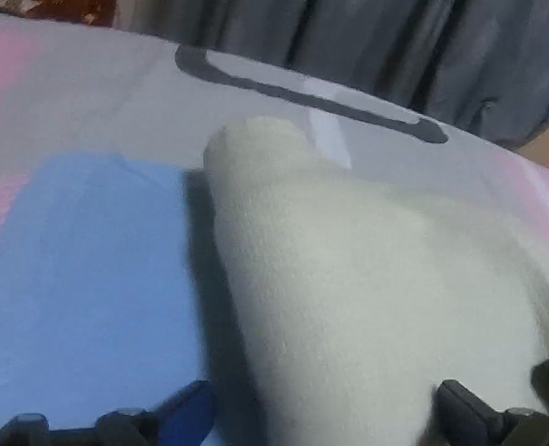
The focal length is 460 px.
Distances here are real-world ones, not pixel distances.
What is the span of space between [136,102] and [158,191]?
103 millimetres

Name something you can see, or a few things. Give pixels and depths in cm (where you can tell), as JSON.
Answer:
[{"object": "bed", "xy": [27, 246], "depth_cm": 20.5}, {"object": "patterned pillow", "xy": [2, 1]}, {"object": "cream cloth", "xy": [356, 271]}]

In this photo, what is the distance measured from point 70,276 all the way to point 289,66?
1.120m

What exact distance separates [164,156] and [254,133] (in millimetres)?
78

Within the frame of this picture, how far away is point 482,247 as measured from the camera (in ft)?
0.684

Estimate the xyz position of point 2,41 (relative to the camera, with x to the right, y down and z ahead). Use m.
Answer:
(-0.252, -0.173, 0.346)

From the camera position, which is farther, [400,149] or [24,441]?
[400,149]

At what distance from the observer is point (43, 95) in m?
0.301

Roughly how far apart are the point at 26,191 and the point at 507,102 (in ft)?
4.262

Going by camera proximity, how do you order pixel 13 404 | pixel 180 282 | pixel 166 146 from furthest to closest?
pixel 166 146, pixel 180 282, pixel 13 404

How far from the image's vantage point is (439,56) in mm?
1180

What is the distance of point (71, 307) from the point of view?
0.190m

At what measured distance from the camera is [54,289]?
0.633ft

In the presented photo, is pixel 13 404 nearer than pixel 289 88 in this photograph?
Yes

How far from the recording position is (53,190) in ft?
0.779

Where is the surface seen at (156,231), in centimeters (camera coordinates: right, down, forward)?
(-6.2, 0.4, 23.8)

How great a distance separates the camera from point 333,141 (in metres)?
0.364

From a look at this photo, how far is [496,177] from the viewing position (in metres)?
0.426
